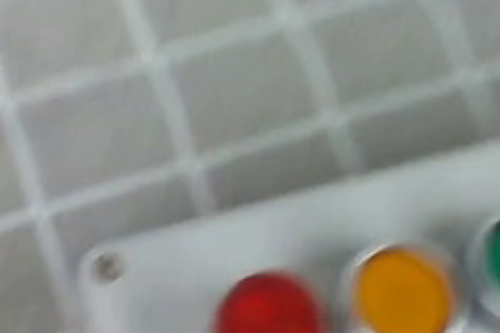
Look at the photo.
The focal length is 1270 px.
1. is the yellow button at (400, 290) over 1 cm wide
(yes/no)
yes
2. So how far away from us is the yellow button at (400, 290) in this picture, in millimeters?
About 330 mm.
